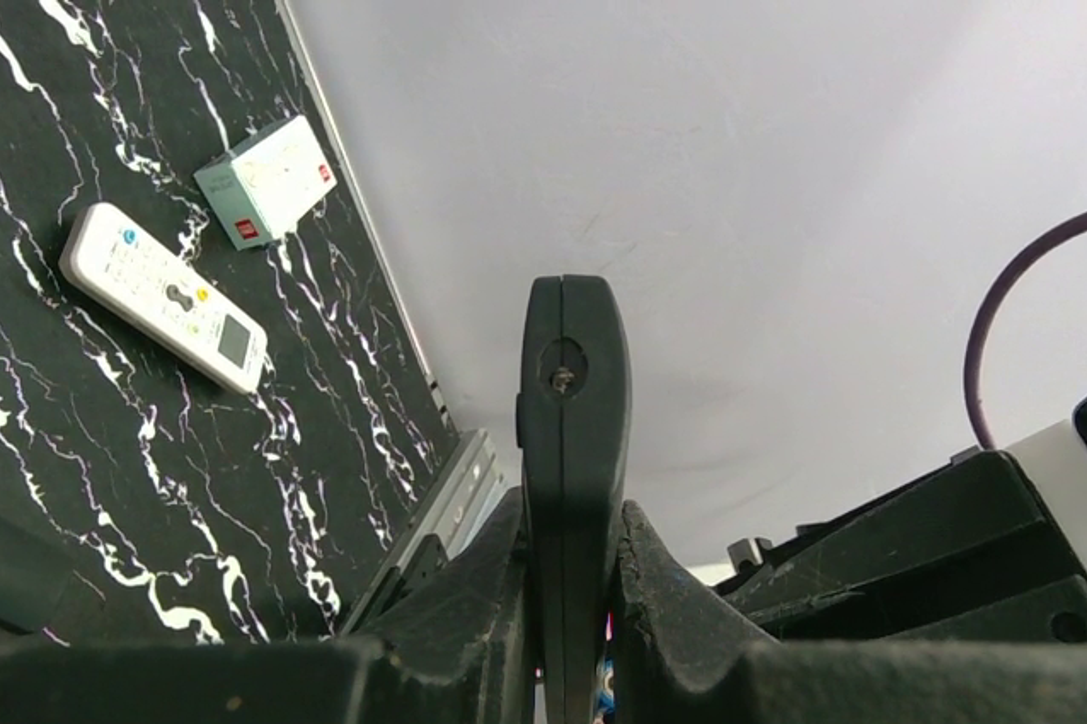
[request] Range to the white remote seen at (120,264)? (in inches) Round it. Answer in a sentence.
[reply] The white remote seen at (120,264) has a depth from the camera of 15in.
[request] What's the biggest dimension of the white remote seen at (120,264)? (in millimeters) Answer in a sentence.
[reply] Judging from the image, the white remote seen at (120,264) is about 131mm long.
